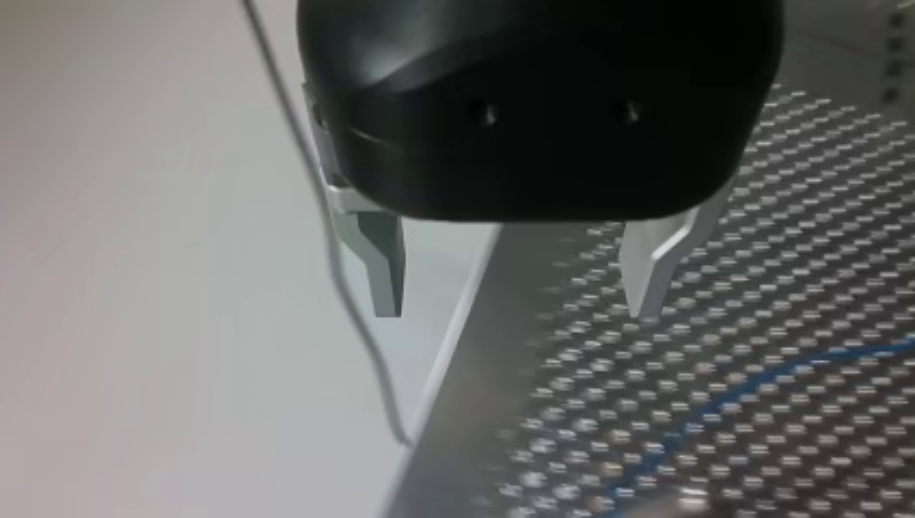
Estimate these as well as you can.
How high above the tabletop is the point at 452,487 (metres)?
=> 0.000 m.
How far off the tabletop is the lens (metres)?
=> 0.383 m.
